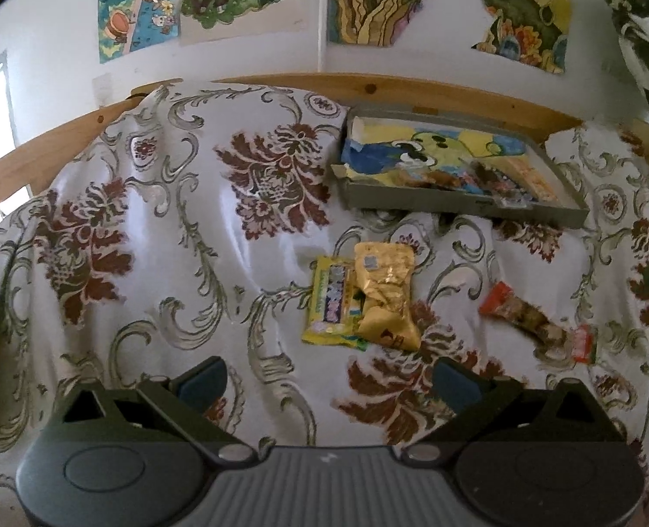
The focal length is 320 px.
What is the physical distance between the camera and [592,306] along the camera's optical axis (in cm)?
30.0

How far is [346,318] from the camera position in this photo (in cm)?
29.5

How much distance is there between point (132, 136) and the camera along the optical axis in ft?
1.14

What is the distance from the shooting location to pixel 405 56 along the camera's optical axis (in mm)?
532

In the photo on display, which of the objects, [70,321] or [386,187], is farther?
[386,187]

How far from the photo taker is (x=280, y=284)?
31.6cm

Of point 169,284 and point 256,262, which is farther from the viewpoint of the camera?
point 256,262

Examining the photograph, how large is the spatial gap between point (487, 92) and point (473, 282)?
422 mm

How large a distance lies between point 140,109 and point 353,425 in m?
0.51

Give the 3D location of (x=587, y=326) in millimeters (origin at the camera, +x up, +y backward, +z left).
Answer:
(-68, -271, -302)

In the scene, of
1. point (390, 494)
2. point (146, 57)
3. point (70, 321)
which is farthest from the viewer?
point (146, 57)

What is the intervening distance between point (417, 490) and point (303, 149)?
1.356 ft

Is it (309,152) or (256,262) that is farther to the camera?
(309,152)

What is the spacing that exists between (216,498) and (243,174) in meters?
0.36

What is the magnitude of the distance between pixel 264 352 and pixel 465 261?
0.23 metres

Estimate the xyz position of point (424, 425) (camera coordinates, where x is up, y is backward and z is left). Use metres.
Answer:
(-0.112, -0.196, -0.070)

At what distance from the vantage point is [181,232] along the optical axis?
1.029 ft

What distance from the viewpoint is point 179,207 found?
0.32 metres

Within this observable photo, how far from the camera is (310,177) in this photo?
392 mm

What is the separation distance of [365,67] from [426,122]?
17.0 cm

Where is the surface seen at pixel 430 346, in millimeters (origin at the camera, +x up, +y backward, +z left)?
(-79, -290, -102)

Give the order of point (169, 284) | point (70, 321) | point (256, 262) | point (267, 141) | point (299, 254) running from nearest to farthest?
point (70, 321), point (169, 284), point (256, 262), point (299, 254), point (267, 141)

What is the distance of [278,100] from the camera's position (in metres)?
0.43
